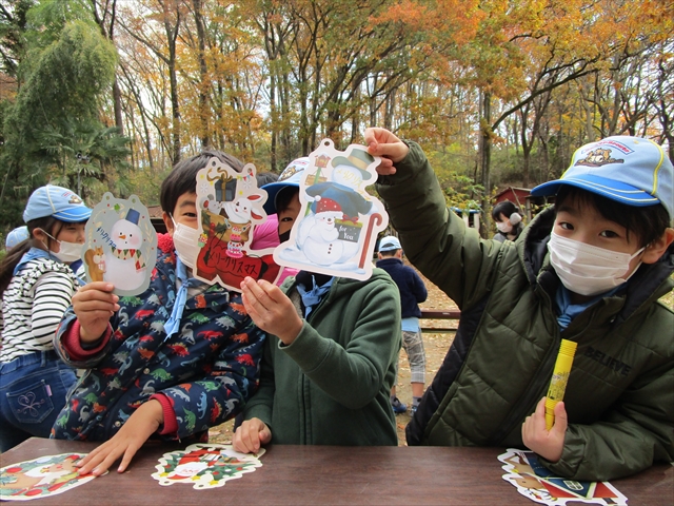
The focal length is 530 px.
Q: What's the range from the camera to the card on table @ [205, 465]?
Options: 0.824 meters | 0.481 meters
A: 0.824 meters
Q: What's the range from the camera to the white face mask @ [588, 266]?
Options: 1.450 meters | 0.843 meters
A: 0.843 meters
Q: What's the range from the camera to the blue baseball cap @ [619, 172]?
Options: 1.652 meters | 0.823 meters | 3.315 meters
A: 0.823 meters
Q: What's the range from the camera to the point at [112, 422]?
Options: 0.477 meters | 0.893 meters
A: 0.893 meters
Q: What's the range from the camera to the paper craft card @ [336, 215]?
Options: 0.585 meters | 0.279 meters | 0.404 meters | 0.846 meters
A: 0.846 meters
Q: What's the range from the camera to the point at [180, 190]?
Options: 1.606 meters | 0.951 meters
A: 0.951 meters
